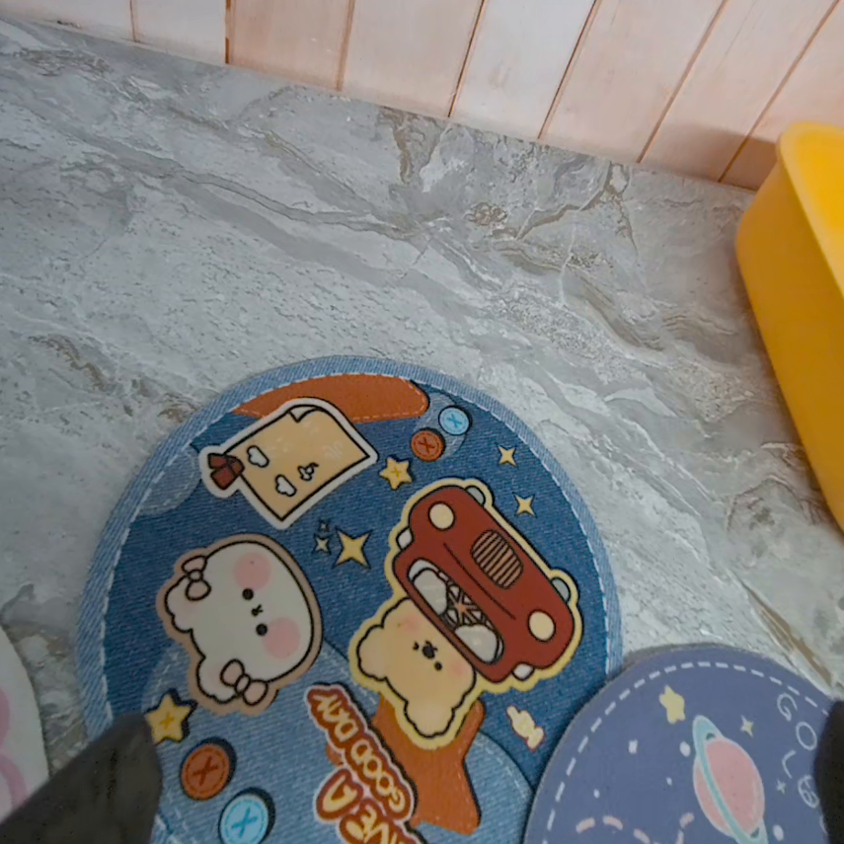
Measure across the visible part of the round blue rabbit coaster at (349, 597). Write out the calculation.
Physical span ≈ 16.0 cm
Edges: (105, 532), (551, 749)
Span in the image = sqrt((551 - 105)^2 + (749 - 532)^2) = 496 px
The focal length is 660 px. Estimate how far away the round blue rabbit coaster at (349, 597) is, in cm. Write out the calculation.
Depth = focal length * physical span / span in the image = 660 * 16.0 / 496 = 21.3 cm
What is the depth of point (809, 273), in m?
0.317
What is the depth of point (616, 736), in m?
0.227
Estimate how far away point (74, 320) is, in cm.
25.2
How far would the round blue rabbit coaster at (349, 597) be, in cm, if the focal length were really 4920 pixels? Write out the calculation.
Depth = focal length * physical span / span in the image = 4920 * 16.0 / 496 = 158.7 cm
